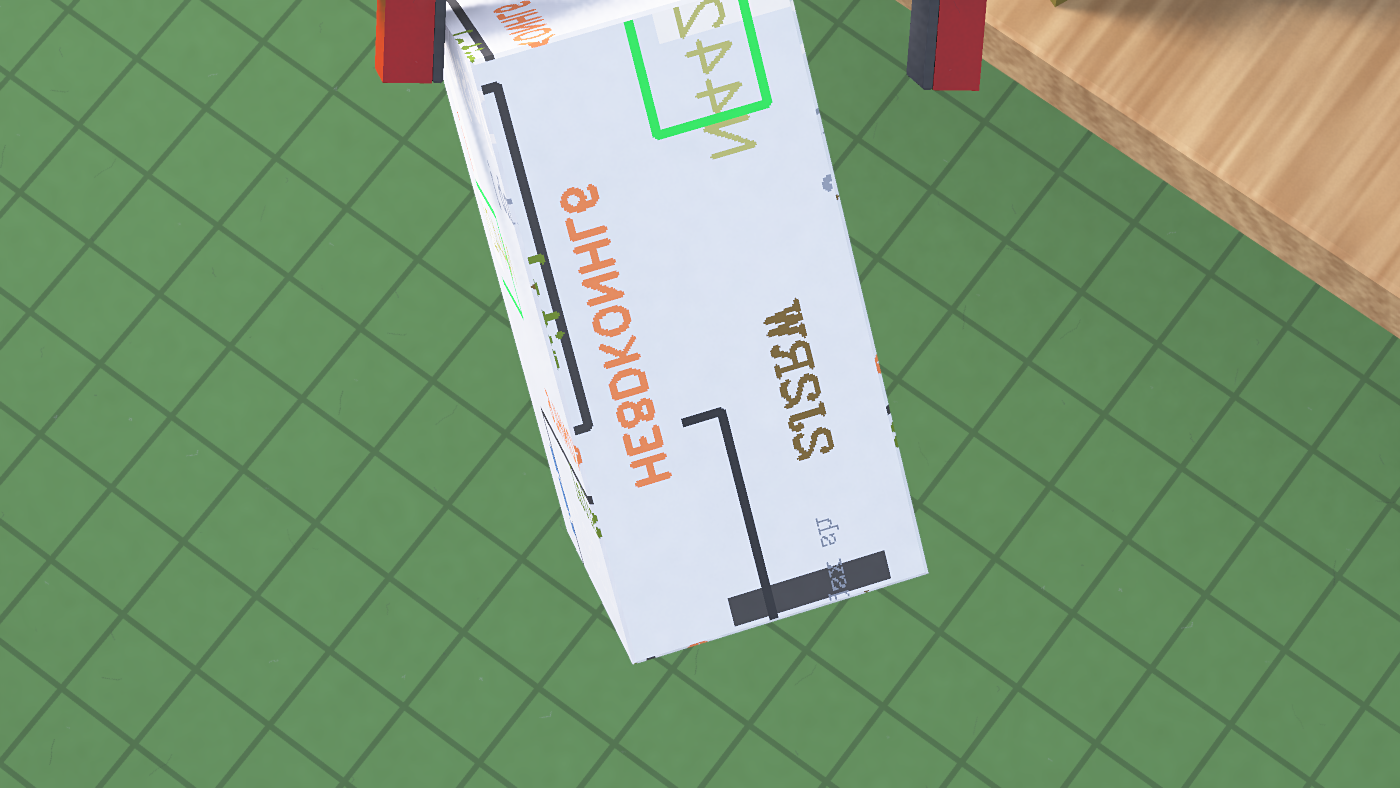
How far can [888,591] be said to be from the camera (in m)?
1.831

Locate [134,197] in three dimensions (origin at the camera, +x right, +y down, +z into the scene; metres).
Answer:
(-0.298, -0.104, 1.908)

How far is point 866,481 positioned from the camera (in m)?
0.713

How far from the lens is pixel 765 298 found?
2.286 ft

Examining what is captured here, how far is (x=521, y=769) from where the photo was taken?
5.921 feet

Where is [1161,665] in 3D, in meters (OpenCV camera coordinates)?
(0.231, 0.136, 1.816)

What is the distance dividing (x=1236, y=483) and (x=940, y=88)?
45.20 inches

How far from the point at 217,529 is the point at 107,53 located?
0.275m

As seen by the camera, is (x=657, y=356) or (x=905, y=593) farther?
(x=905, y=593)

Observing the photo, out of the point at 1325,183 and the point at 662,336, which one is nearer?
the point at 662,336

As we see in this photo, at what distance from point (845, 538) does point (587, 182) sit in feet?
0.298

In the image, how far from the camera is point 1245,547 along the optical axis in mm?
1836

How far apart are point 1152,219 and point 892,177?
13.8 cm

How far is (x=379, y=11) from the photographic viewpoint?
70.7 cm

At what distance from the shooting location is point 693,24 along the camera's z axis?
2.221 feet

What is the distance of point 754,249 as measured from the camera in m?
0.693

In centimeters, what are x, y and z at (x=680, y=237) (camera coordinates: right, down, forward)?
(-0.4, -3.0, 68.9)

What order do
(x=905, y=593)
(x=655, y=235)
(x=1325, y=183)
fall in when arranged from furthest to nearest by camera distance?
1. (x=905, y=593)
2. (x=1325, y=183)
3. (x=655, y=235)

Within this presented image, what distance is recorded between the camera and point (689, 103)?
2.236ft

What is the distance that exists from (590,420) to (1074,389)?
1.187 metres

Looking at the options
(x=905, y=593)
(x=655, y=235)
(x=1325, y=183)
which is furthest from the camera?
(x=905, y=593)

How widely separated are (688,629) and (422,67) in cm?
12.2

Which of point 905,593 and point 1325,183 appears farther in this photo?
point 905,593
